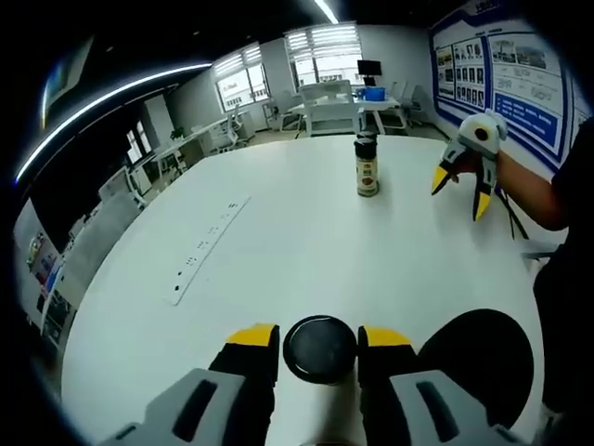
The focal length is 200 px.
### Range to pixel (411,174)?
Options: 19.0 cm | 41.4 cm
41.4 cm

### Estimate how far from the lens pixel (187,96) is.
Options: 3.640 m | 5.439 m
3.640 m

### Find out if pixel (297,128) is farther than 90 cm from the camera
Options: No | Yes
Yes

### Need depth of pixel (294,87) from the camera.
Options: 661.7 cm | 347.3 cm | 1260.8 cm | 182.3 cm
347.3 cm

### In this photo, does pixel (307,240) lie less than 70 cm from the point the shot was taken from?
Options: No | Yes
Yes

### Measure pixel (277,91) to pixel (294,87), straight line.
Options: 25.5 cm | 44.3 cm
44.3 cm

